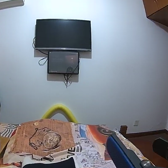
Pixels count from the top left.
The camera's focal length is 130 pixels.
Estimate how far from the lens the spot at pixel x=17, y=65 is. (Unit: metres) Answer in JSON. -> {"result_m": 1.558}
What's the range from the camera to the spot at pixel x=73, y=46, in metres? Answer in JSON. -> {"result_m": 1.619}
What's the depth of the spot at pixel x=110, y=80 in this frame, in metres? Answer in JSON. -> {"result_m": 1.821}
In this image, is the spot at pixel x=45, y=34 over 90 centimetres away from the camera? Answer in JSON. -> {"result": true}
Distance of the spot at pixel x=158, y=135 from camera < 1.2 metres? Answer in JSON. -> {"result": false}
